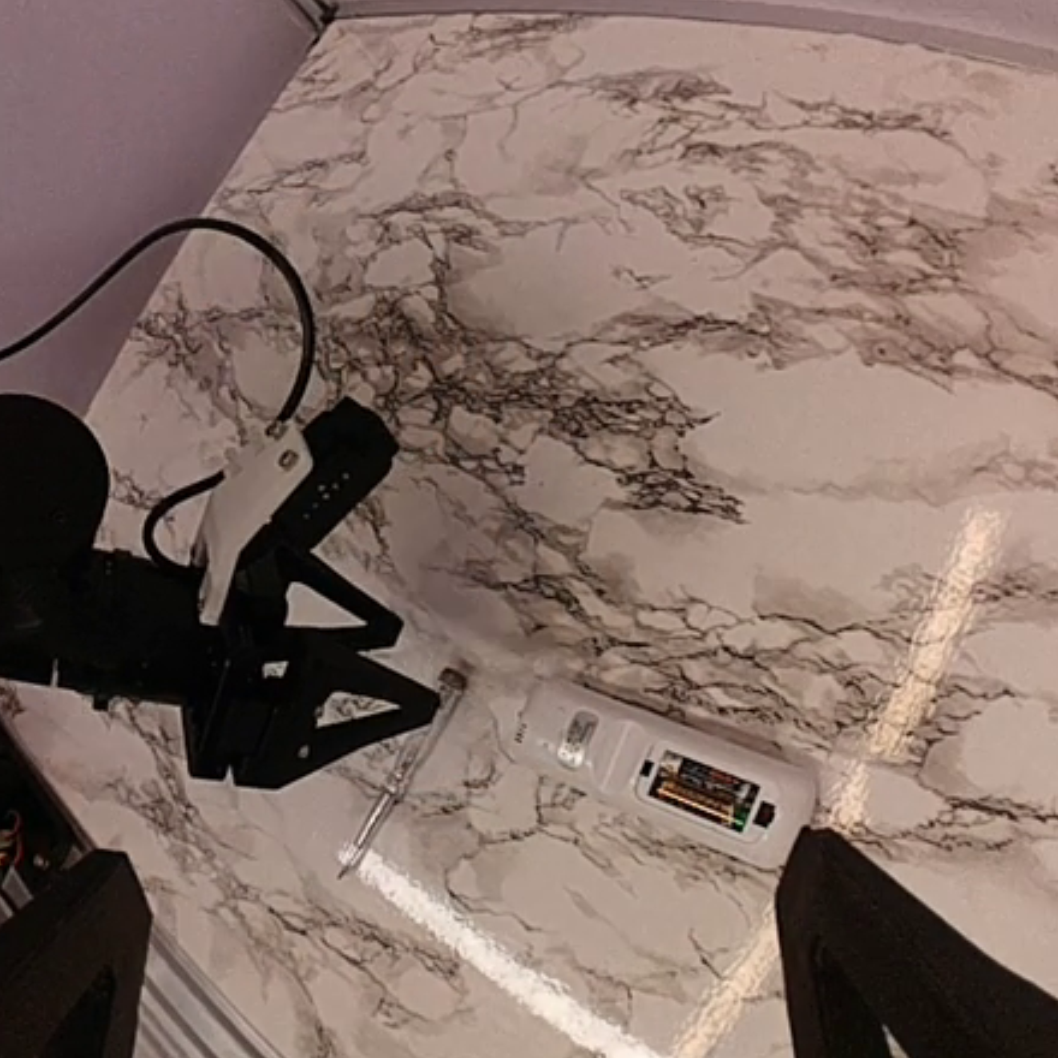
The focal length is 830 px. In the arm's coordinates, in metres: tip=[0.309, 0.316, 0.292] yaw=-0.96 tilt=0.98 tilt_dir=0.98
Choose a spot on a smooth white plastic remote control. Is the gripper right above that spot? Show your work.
Smooth white plastic remote control: pixel (736, 799)
Where the gripper would land: (763, 830)
Gap right in the picture ≈ -0.010 m
Gap up in the picture ≈ 0.015 m
Picture right, in the arm's axes = (cos(yaw), sin(yaw)) = (cos(-0.96), sin(-0.96)) = (0.574, -0.819)
Picture up, in the arm's axes = (-sin(yaw), cos(yaw)) = (0.819, 0.574)
Move = gap right · picture right + gap up · picture up = -0.010 · (0.574, -0.819) + 0.015 · (0.819, 0.574) = (0.007, 0.017) m
New position = tip + move = (0.309, 0.316) + (0.007, 0.017) = (0.316, 0.333) m
Length of the move = √(0.007² + 0.017²) = 0.018 m
Lined up (within 0.02 m)? 0.018 < 0.02, so yes
